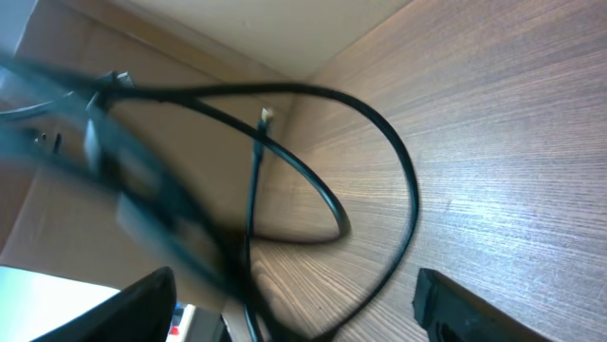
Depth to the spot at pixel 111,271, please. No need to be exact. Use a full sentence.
The estimated depth of the spot at pixel 111,271 from the camera is 847 mm.
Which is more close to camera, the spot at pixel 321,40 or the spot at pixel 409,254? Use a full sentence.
The spot at pixel 321,40 and the spot at pixel 409,254 differ in depth, and the closer of them is the spot at pixel 409,254.
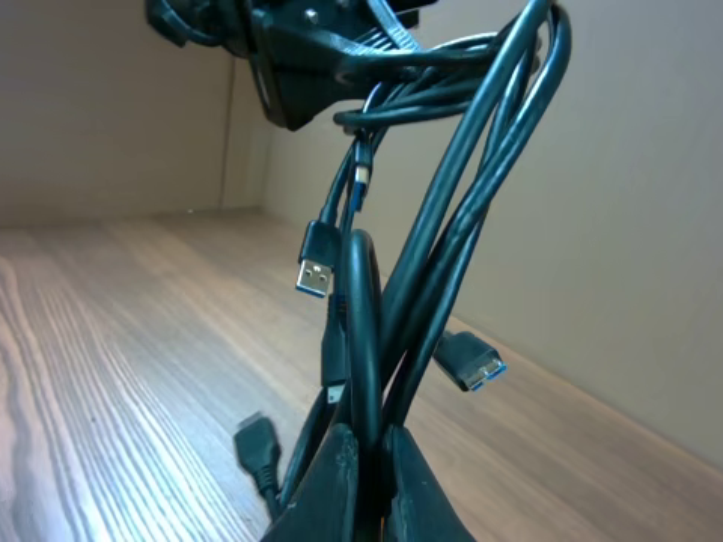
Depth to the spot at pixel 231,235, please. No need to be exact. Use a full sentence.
The estimated depth of the spot at pixel 231,235 from the camera is 996 mm.
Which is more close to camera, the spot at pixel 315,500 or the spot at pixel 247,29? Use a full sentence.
The spot at pixel 315,500 and the spot at pixel 247,29 differ in depth, and the closer of them is the spot at pixel 315,500.
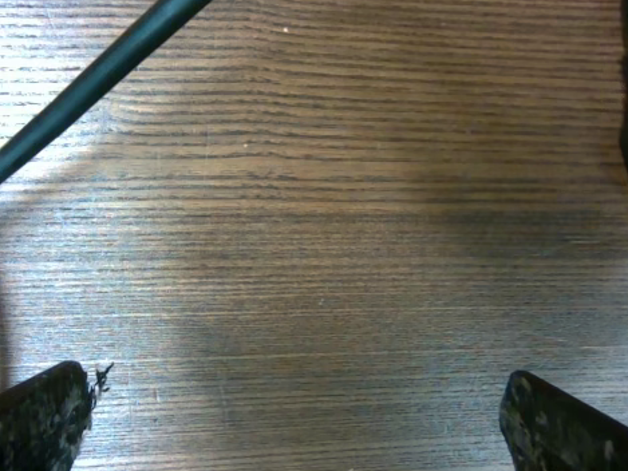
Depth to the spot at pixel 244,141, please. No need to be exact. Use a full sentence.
The estimated depth of the spot at pixel 244,141 from the camera is 123 mm.
